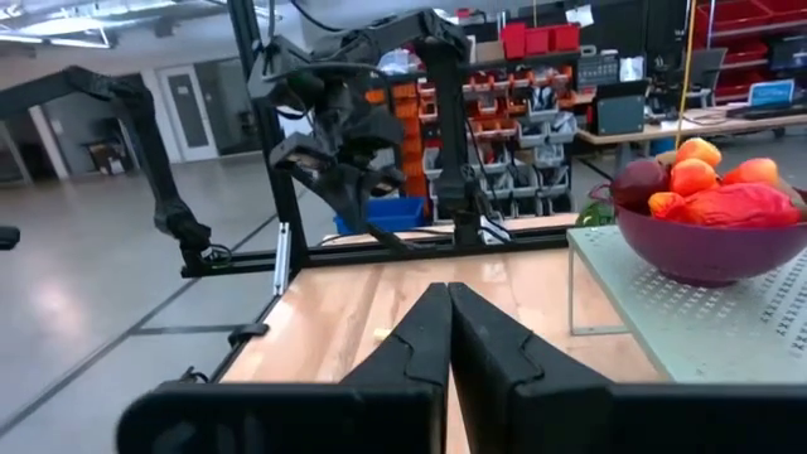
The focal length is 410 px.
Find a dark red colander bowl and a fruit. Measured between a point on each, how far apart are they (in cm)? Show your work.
Dark red colander bowl: at (708, 256), depth ~ 31.0 cm
Fruit: at (694, 175), depth ~ 33.2 cm
Gap in the image plane ~ 6.5 cm
Depth gap = 33.2 - 31.0 = 2.2 cm
Straight-line distance = sqrt(gap in the image plane**2 + depth gap**2) = sqrt(6.5**2 + 2.2**2) = 6.9 cm
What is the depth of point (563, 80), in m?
2.19
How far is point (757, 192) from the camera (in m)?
0.30
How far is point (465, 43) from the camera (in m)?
0.70
